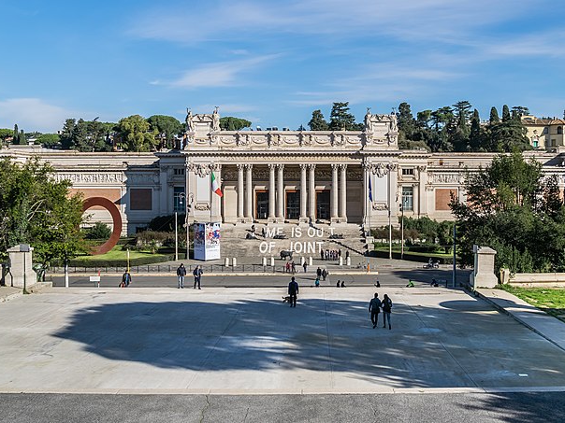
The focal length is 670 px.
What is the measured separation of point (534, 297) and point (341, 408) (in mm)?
19974

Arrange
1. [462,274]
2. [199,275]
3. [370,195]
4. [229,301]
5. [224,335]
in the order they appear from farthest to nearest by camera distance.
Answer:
[370,195]
[462,274]
[199,275]
[229,301]
[224,335]

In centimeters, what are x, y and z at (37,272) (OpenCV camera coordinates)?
(-1494, 372, 4166)

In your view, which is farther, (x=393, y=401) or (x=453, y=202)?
(x=453, y=202)

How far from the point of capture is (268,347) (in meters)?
24.0

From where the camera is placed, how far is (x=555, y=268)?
43.7 meters

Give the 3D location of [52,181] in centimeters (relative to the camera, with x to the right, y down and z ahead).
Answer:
(-1694, -221, 5026)

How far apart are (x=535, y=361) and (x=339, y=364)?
634 centimetres

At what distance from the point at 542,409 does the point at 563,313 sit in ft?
45.2

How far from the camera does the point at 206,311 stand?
1240 inches

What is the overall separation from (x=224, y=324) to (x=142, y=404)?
1082 cm

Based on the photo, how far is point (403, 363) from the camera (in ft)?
70.7

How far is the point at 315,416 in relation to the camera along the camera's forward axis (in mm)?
16482

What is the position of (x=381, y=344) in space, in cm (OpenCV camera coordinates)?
(359, 483, 2437)

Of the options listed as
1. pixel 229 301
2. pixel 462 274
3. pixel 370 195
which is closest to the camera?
pixel 229 301

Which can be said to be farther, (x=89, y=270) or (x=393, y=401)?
(x=89, y=270)

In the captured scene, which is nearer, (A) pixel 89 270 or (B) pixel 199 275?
(B) pixel 199 275

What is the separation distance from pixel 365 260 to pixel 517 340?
43610 mm

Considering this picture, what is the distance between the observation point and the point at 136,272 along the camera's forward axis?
55.9 meters

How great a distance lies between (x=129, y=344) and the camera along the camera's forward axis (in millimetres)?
24691

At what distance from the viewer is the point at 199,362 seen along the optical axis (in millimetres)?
21910

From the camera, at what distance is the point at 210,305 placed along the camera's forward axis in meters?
33.1

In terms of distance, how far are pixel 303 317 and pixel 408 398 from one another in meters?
12.6
